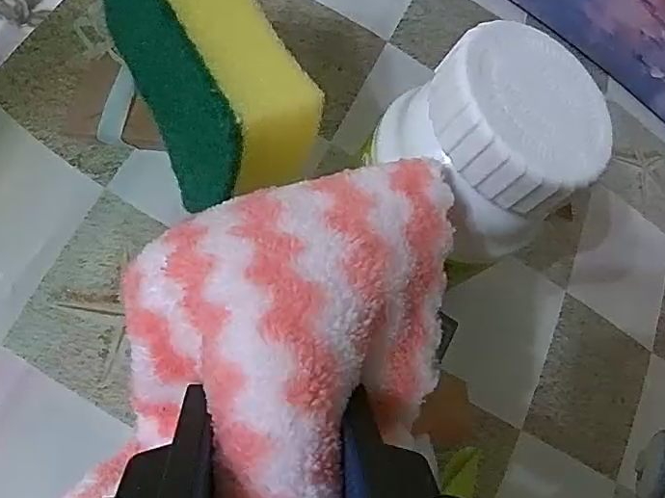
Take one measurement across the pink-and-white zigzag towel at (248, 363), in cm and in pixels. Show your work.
Real size ≈ 6.5 cm
Endpoints: (127, 330), (418, 411)
Size in the image = √((418 - 127)² + (411 - 330)²) = 302 px
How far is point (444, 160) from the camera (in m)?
0.147
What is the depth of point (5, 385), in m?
0.181
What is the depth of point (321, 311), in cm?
11.1
